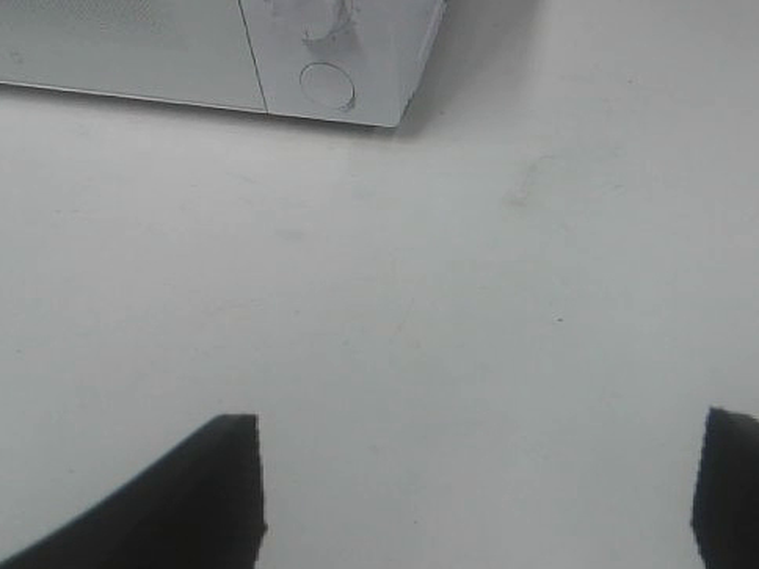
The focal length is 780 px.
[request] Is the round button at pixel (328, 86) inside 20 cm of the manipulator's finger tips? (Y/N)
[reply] N
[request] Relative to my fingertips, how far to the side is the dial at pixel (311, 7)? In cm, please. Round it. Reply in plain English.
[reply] Best guess: 9 cm left.
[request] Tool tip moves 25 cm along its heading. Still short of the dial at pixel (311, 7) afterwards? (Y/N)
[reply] Y
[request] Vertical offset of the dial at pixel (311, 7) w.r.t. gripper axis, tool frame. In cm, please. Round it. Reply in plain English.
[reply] 5 cm up in the tool frame.
